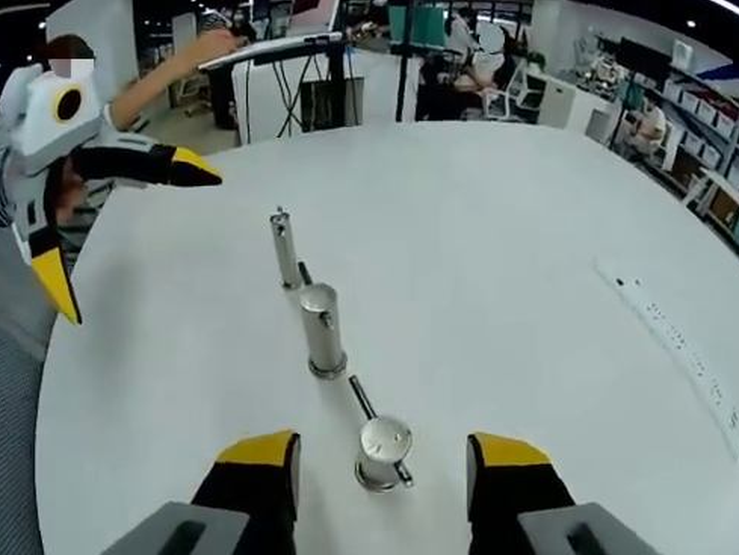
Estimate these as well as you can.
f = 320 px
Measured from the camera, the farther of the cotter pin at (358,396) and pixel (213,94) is pixel (213,94).
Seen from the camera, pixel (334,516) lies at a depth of 5.3 inches.
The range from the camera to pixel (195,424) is 6.5 inches.
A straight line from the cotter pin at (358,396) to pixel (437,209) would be 9.1 inches long.
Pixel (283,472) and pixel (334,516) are 3.5 inches apart.
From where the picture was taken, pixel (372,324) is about 9.0 inches away.
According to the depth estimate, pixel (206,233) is 12.0 inches from the camera.
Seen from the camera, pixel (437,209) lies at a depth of 13.5 inches.
